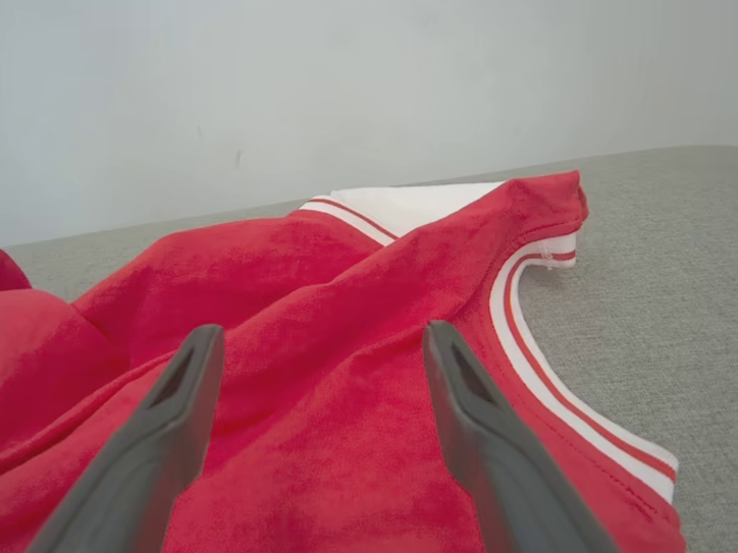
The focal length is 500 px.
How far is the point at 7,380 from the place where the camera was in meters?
0.20

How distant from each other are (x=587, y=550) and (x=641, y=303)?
20.8cm

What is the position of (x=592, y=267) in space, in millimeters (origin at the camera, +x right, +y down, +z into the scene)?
(119, -4, 271)

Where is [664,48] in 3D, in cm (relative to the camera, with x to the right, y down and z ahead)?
(30.6, -23.6, 54.9)

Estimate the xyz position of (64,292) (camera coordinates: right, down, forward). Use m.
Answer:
(-0.201, 0.010, 0.319)

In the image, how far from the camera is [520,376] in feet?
0.66

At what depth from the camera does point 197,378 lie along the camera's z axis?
0.304 ft

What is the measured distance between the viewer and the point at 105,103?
0.55m

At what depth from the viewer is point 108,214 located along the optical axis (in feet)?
1.97

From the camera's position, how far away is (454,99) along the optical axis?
0.56 meters

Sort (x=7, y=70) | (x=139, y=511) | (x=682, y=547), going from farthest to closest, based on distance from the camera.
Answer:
(x=7, y=70), (x=682, y=547), (x=139, y=511)

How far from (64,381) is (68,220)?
0.47 metres

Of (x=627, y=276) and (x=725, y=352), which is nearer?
(x=725, y=352)

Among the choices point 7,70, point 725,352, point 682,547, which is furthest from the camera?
point 7,70

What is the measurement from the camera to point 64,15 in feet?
1.66

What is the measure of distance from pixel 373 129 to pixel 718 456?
0.48 metres

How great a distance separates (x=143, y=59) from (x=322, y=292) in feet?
1.46

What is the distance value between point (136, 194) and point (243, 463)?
50.4cm

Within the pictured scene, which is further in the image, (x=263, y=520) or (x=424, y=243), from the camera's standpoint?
(x=424, y=243)

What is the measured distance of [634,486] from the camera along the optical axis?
0.520 ft

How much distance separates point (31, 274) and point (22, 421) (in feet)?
0.64

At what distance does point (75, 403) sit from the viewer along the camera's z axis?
0.21 metres

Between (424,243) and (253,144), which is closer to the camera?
(424,243)
